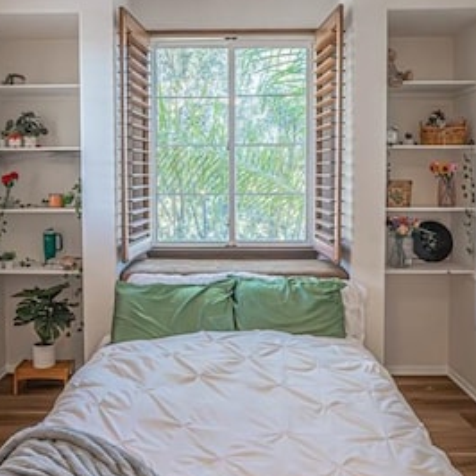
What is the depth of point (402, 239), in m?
3.277
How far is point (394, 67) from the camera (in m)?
3.168
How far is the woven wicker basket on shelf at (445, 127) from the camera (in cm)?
325.1
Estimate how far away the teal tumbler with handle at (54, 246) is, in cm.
338.5
